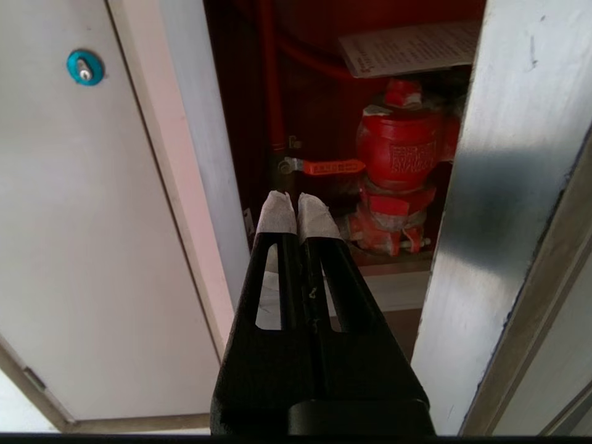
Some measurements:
Query: What's the distance from my viewpoint to the point at (152, 229)? In centimetres, please.
Result: ~73.8 centimeters
Query: What's the distance from my viewpoint to the inspection card @ (414, 50)? In centimetres, please.
Result: ~41.9 centimeters
Query: What's the distance from my viewpoint to the red valve @ (401, 155)? In centimetres, please.
Result: ~47.5 centimeters
Query: What's the distance from my viewpoint to the point at (18, 295)? In centimetres, please.
Result: ~81.7 centimeters
Query: What's the distance from my viewpoint to the point at (405, 72)? In centimetres, please.
Result: ~38.8 centimeters
Query: What's the distance from my viewpoint to the point at (5, 103)? In centimetres, please.
Result: ~56.6 centimeters
